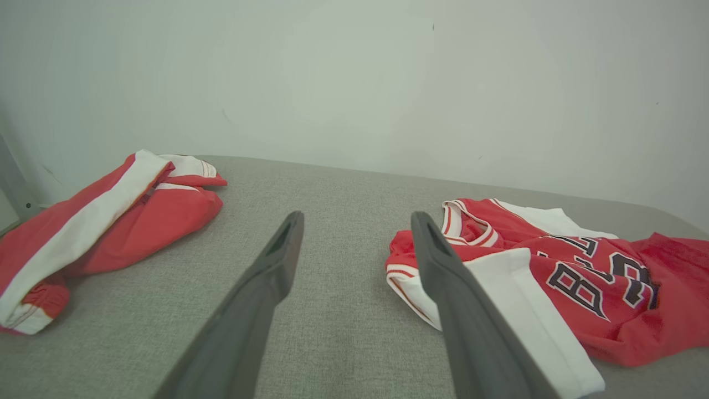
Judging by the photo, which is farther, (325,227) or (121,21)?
(121,21)

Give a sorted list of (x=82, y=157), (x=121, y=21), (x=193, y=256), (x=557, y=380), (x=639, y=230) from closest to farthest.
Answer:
(x=557, y=380), (x=193, y=256), (x=639, y=230), (x=121, y=21), (x=82, y=157)

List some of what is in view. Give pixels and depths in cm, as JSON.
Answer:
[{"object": "clothing", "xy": [105, 221], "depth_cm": 21.9}, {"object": "garment", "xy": [581, 277], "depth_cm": 22.4}]

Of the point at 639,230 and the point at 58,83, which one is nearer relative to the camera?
the point at 639,230

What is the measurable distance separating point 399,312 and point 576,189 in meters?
0.708

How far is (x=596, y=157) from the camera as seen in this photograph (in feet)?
2.067

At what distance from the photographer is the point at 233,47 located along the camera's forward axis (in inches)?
19.79

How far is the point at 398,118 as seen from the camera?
0.574m

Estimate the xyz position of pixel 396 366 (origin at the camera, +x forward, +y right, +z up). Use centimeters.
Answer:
(18.1, 2.9, -11.8)

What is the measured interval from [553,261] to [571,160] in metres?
0.551

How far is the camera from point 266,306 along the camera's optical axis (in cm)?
7.3

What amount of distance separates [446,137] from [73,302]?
61.6 centimetres

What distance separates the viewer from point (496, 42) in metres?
0.511

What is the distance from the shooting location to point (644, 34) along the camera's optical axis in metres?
0.505

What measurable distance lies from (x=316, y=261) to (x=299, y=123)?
396mm

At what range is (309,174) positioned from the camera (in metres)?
0.408

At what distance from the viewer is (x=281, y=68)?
0.523 meters

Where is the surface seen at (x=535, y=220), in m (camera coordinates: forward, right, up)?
(0.349, 0.238, -0.036)
